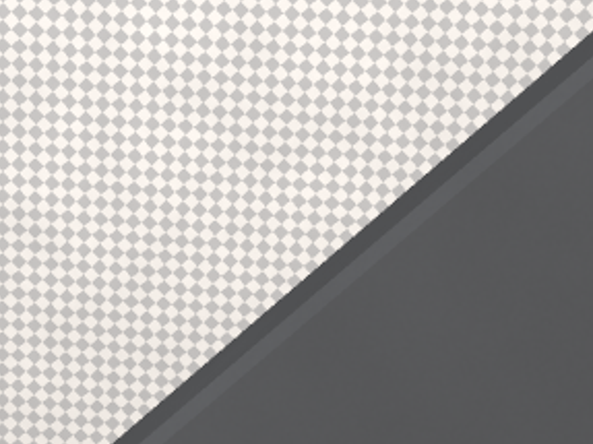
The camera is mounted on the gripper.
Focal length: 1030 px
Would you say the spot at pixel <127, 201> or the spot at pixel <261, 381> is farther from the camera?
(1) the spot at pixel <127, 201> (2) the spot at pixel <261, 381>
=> (1)
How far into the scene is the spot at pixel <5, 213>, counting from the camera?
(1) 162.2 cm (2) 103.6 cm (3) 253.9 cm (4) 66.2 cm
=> (2)
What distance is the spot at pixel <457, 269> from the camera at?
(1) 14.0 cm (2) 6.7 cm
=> (1)
